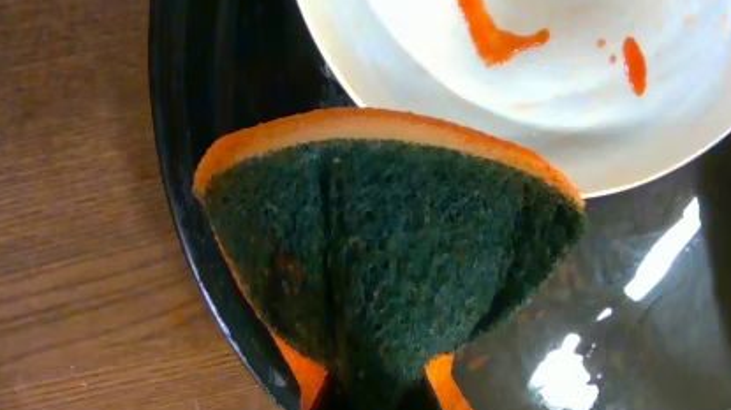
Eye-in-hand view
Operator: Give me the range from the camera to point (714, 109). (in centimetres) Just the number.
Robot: 19.4
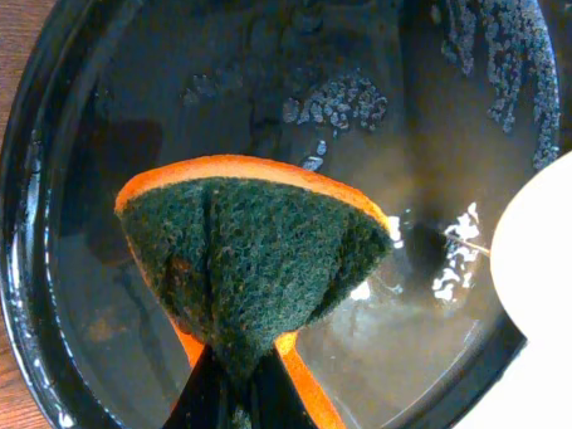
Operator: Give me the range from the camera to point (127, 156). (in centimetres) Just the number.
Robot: 16.2
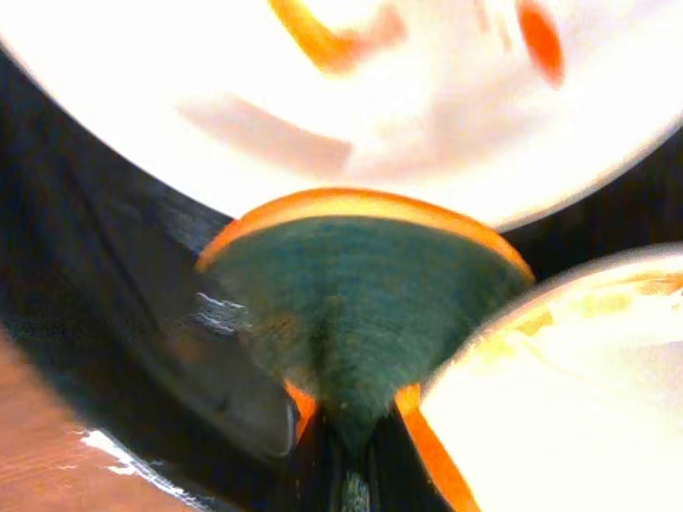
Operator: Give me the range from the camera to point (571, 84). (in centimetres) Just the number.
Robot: 11.7
